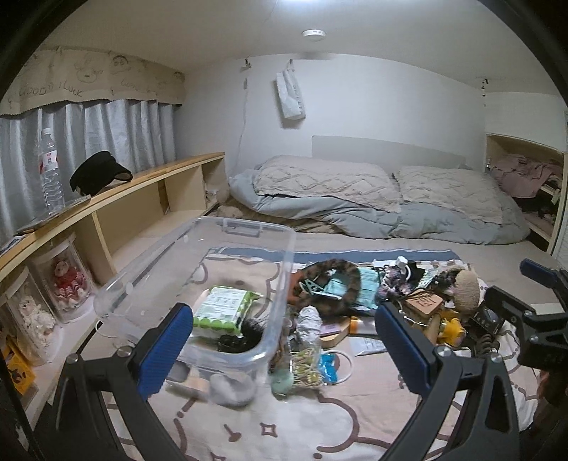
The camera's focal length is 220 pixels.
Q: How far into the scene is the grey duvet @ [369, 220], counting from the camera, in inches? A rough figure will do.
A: Roughly 35 in.
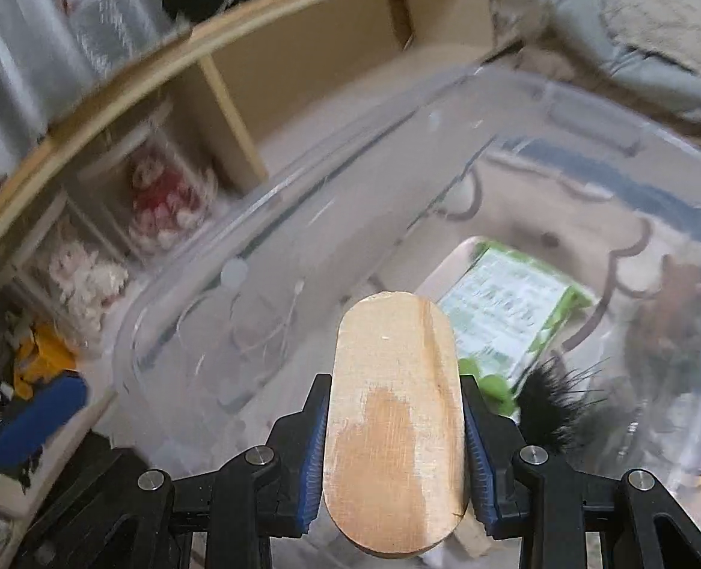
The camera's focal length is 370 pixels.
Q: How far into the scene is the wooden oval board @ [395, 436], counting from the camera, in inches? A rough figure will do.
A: Roughly 4 in.
